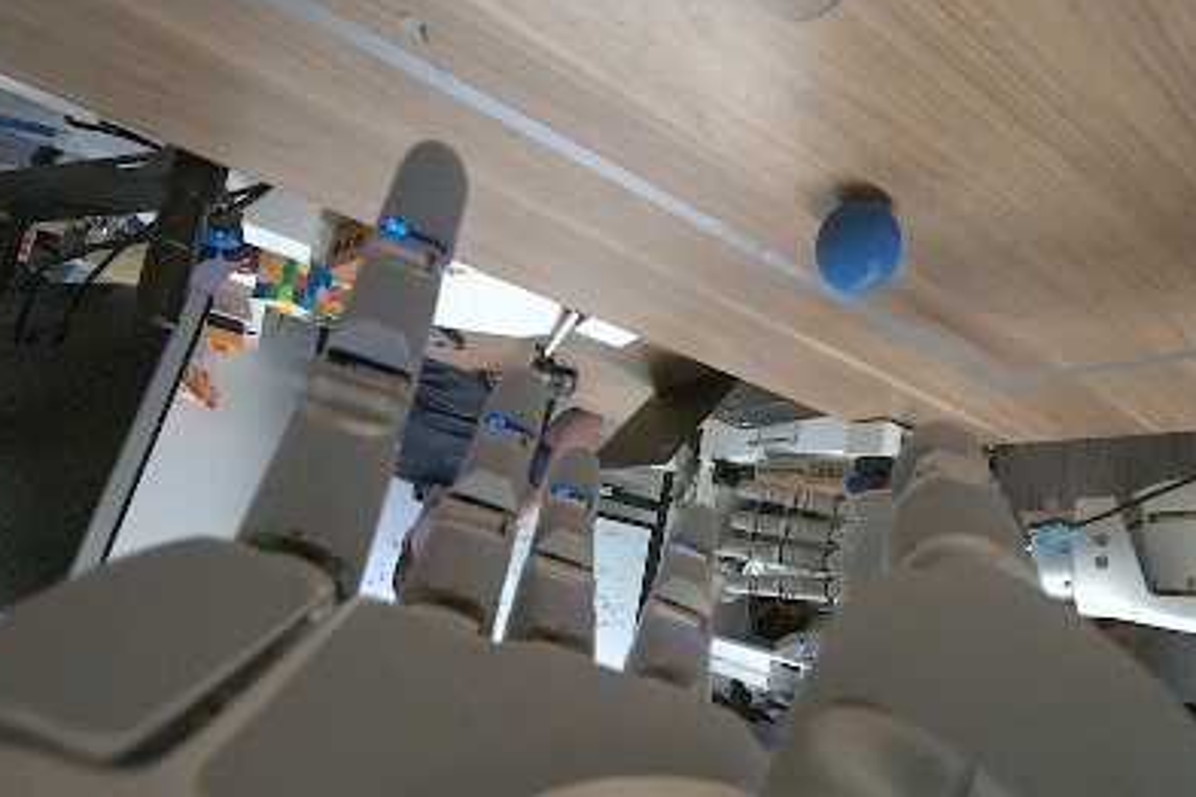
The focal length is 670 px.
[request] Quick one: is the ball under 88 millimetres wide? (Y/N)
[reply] Y
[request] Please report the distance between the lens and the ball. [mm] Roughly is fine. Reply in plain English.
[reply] 431 millimetres or so.
